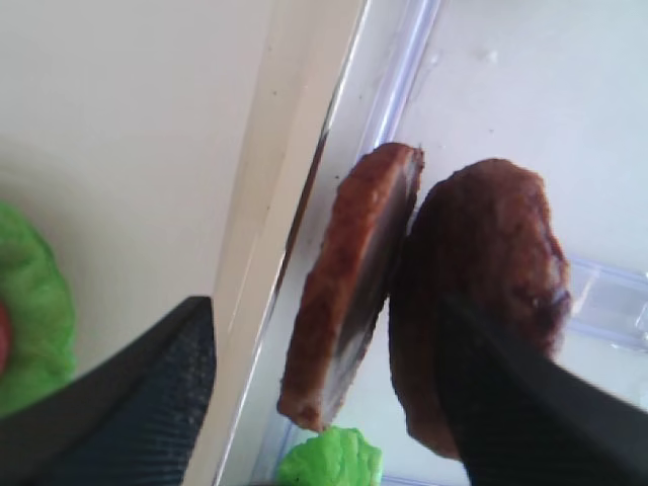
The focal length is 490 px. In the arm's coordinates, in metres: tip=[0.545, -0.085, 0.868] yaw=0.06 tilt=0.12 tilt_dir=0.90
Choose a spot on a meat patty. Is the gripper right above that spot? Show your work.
Meat patty: at (482, 245)
Spot straight below the gripper: (325, 328)
Offset right in the picture ≈ 0.044 m
Offset up in the picture ≈ 0.016 m
Picture right, in the arm's axes = (cos(yaw), sin(yaw)) = (cos(0.06), sin(0.06)) = (0.998, 0.060)
Picture up, in the arm's axes = (-sin(yaw), cos(yaw)) = (-0.060, 0.998)
Move = offset right × picture right + offset up × picture up = 0.044 × (0.998, 0.060) + 0.016 × (-0.060, 0.998) = (0.043, 0.019) m
Target = tip + move = (0.545, -0.085) + (0.043, 0.019) = (0.588, -0.066) m
Distance to move = √(0.043² + 0.019²) = 0.047 m
Lined up (within 0.02 m)? 0.047 ≥ 0.02, so no
